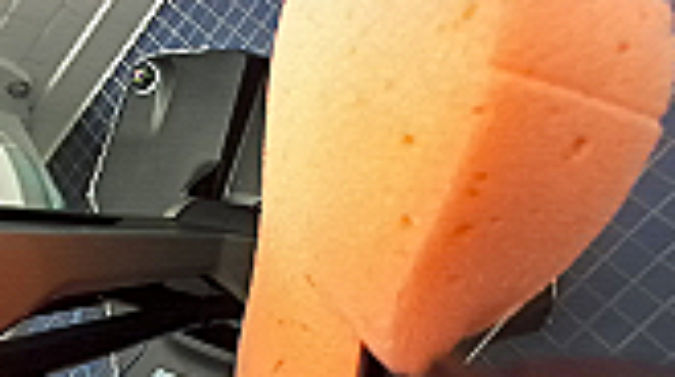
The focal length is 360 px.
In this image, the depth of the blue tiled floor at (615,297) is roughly 58.5 centimeters.
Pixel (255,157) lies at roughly 54.0 centimeters from the camera.
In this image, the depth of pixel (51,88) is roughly 92.4 centimeters.
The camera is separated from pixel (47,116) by 95.9 centimeters.
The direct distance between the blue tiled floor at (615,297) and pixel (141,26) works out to 125.4 centimeters.
